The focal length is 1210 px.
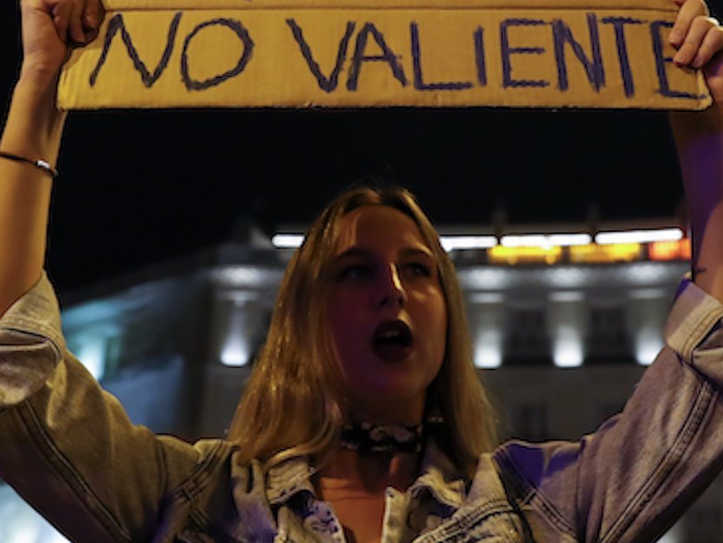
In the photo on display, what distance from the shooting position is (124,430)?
2.02 metres

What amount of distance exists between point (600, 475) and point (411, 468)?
350 millimetres

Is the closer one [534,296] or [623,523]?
[623,523]

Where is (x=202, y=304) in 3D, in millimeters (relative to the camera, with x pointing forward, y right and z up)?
(38372, -4991, -1024)

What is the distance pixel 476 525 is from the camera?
78.6 inches

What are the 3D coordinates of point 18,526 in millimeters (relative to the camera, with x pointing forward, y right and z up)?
(38845, -10786, -7983)

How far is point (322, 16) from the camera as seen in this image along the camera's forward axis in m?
2.36

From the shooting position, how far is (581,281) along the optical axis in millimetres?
37549

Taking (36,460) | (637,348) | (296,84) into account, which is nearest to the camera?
(36,460)

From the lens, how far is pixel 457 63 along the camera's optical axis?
2.31 meters

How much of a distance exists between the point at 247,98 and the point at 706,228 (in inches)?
34.0

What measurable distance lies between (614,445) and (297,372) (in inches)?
24.1

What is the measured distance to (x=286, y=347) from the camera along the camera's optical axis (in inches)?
91.7

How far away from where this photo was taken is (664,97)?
2192 mm

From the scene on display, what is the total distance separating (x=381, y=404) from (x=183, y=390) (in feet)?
118

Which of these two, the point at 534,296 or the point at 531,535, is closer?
the point at 531,535

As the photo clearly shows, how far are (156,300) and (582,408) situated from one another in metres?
14.1

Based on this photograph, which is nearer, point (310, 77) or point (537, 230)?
point (310, 77)

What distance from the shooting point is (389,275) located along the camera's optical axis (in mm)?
2225

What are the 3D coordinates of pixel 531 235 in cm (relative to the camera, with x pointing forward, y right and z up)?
(4094, 576, 123)

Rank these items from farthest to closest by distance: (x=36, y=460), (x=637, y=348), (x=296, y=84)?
1. (x=637, y=348)
2. (x=296, y=84)
3. (x=36, y=460)

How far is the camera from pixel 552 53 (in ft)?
7.56

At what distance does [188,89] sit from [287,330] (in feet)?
1.62
